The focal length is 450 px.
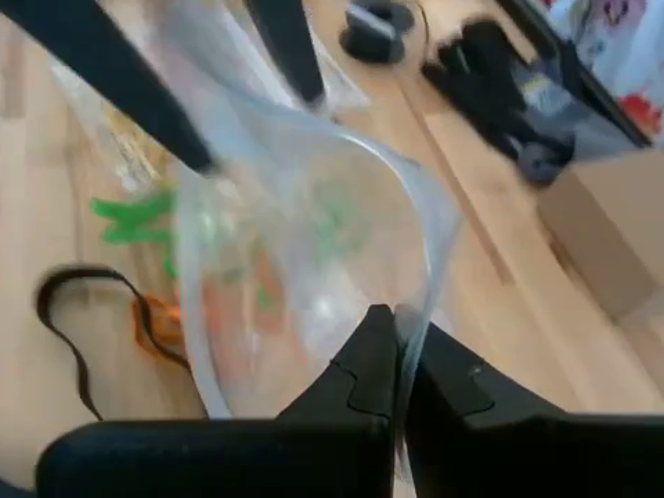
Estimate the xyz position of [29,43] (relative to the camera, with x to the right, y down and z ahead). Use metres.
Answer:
(-0.246, -0.168, 0.376)

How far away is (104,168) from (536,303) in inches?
12.56

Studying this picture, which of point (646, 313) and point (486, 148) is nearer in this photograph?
point (646, 313)

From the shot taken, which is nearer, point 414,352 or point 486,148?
point 414,352

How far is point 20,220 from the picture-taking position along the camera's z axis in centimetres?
29.1

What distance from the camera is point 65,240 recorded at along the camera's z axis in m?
0.289

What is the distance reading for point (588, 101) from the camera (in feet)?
1.387

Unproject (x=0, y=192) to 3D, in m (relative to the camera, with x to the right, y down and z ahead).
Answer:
(-0.214, -0.036, 0.300)

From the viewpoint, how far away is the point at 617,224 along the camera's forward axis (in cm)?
29.5

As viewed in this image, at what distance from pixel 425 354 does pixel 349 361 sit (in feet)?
0.045

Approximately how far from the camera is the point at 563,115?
0.397m

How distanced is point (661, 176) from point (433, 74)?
214 millimetres

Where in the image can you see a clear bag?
(316, 263)

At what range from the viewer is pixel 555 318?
0.308 metres

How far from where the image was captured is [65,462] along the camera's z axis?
0.121 ft

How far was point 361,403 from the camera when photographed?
62 millimetres

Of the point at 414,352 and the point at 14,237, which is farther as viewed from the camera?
the point at 14,237

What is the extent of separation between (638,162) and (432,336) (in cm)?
33.9
